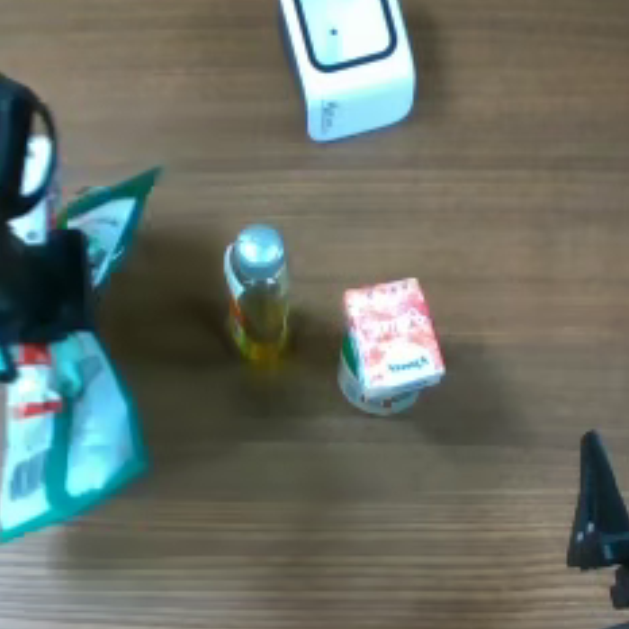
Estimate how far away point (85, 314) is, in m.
0.744
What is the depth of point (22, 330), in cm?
74.9
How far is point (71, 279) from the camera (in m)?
0.746
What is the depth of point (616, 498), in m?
0.697
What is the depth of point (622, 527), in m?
0.683
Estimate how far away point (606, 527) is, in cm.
68.3
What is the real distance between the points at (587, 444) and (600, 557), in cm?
7.8
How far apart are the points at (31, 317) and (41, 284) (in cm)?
2.2
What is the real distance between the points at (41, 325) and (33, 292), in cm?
3.0
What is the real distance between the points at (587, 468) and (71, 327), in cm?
32.0
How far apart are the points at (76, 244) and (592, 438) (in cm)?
32.9
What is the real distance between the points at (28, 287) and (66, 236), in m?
0.053
